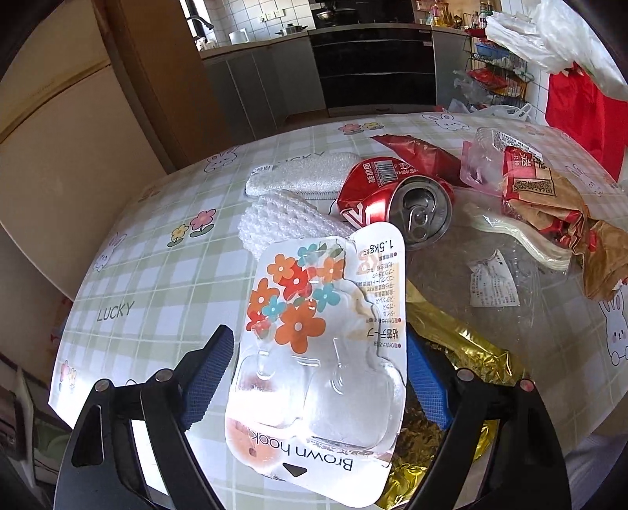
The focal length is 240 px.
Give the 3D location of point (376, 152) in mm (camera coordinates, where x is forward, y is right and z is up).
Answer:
(316, 92, 157)

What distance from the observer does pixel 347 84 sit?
1493mm

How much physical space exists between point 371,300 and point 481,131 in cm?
26.3

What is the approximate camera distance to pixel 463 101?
42.21 inches

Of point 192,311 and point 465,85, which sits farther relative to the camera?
point 465,85

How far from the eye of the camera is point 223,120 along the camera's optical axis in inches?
30.90

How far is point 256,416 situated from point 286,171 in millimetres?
266

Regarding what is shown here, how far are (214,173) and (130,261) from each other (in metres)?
0.213

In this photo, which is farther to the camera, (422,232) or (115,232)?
(115,232)

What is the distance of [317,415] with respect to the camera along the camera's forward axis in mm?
94

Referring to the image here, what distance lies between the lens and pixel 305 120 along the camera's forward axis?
5.750ft

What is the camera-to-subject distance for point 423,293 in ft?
0.537

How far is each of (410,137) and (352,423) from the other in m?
0.317

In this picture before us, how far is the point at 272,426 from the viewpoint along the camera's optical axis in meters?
0.100

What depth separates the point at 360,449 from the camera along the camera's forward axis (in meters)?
0.078

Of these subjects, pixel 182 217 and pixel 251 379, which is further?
pixel 182 217

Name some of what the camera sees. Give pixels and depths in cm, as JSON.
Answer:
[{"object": "hook pack", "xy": [326, 353], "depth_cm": 11.0}, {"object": "gold wrapper", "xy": [467, 353], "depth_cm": 9.8}, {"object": "table", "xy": [157, 275], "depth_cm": 25.5}, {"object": "crushed can", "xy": [393, 200], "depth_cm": 14.3}]

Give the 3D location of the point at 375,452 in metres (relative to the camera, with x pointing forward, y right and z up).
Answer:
(0.076, 0.027, -0.081)
